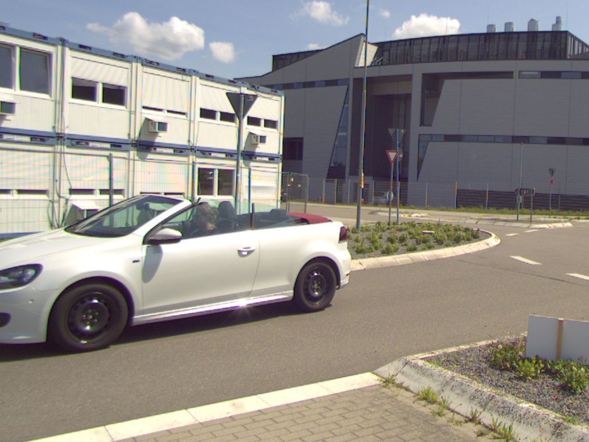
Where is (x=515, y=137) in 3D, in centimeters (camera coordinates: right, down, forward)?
(2141, -780, 5464)

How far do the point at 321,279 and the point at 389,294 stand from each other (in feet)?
3.77

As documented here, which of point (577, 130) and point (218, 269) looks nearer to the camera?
point (218, 269)

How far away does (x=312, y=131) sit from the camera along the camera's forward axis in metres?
70.2

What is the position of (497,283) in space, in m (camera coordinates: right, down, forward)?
(3.12, 0.94, 8.78)

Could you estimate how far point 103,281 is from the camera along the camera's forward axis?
5.95 metres

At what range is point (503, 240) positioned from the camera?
1578cm

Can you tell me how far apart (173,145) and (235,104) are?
11430 millimetres

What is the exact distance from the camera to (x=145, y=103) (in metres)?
23.4

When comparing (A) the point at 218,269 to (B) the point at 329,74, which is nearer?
(A) the point at 218,269

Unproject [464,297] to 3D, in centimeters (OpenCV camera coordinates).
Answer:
(223, 98, 756)

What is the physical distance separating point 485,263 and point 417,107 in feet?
168

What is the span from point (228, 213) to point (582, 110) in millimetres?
54229

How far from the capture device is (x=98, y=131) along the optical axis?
1998 cm

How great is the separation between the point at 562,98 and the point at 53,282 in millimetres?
55451

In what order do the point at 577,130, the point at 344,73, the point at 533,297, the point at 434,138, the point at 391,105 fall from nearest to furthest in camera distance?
the point at 533,297 < the point at 577,130 < the point at 434,138 < the point at 344,73 < the point at 391,105

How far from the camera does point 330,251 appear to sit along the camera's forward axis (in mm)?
7411

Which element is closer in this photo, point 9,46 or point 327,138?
point 9,46

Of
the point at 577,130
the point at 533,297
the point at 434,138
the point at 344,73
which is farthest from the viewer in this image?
the point at 344,73

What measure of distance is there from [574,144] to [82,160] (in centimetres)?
4681

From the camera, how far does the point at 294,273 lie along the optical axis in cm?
713

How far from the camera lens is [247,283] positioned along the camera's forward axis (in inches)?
267

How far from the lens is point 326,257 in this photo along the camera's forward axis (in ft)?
24.3
